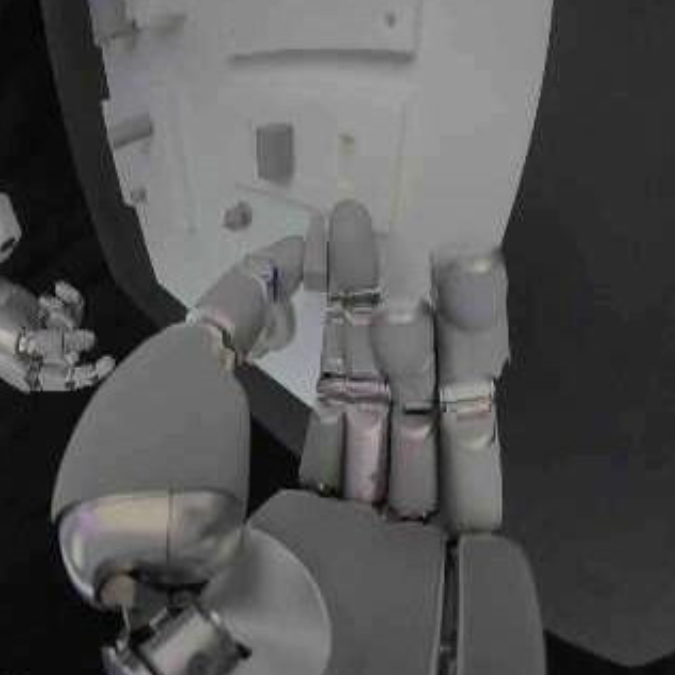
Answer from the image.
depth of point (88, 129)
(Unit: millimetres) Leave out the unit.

259

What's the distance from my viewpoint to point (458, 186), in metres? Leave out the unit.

0.122

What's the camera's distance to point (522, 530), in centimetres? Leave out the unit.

21.4

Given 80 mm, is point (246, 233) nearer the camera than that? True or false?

false

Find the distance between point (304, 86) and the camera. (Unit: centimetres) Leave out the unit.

12.9

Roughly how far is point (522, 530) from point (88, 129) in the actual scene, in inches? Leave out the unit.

24.4

